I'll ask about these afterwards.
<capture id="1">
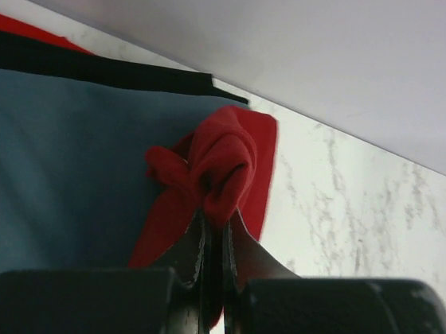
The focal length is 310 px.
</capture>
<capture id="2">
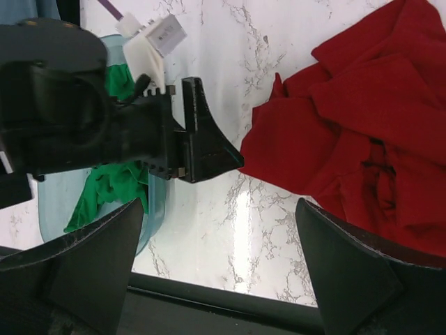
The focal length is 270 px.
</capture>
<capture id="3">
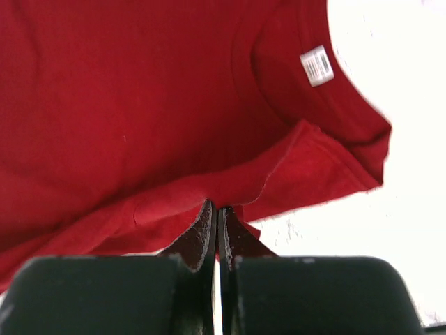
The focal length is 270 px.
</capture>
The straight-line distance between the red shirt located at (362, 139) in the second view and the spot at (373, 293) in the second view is 0.254m.
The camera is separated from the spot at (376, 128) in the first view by 0.489m.
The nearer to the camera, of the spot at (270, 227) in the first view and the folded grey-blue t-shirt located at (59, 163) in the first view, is the folded grey-blue t-shirt located at (59, 163) in the first view.
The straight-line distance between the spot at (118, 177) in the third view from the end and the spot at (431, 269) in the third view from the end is 0.705m.
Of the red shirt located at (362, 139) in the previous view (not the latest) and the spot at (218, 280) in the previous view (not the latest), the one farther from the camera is the spot at (218, 280) in the previous view (not the latest).
